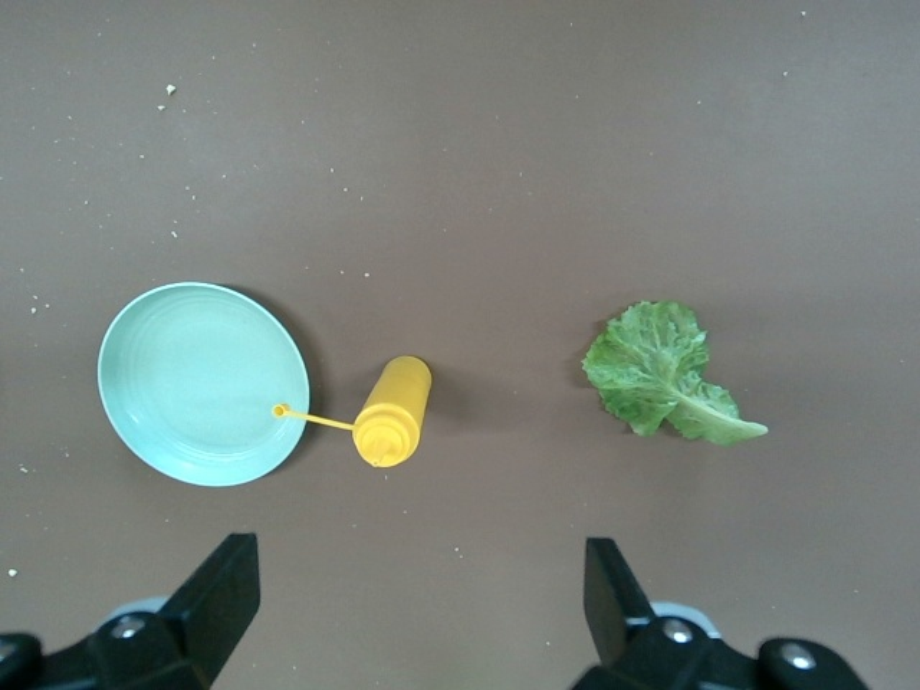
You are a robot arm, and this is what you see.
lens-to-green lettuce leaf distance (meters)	0.503
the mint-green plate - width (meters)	0.198
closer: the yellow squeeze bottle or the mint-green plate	yellow squeeze bottle
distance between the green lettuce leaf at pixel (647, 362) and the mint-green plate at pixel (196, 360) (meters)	0.423
